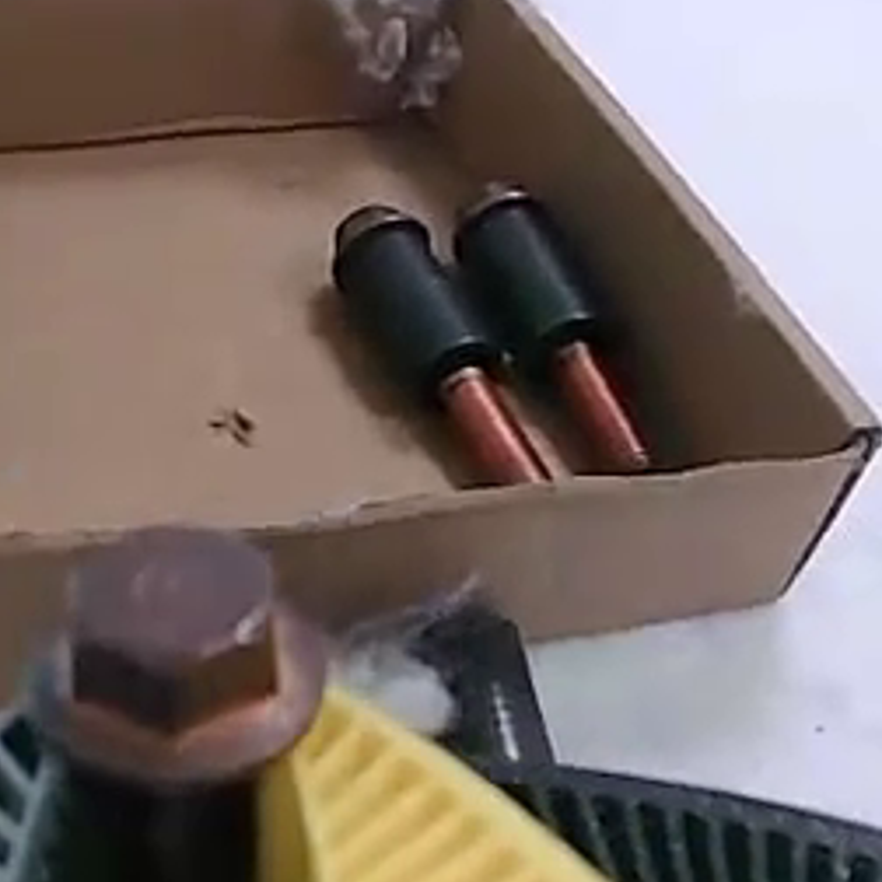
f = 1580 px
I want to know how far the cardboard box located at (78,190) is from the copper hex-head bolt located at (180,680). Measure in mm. About 279 mm.
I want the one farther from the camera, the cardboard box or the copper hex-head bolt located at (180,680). The cardboard box.
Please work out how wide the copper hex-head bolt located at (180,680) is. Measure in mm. About 20 mm.
